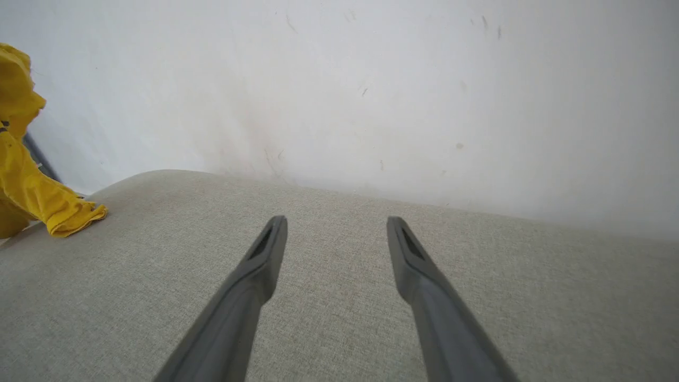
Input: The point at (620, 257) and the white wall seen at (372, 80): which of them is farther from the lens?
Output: Between the point at (620, 257) and the white wall seen at (372, 80), the more distant from the lens is the white wall seen at (372, 80).
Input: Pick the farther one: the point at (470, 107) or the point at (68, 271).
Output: Of the pair the point at (470, 107) and the point at (68, 271), the one farther out is the point at (470, 107).
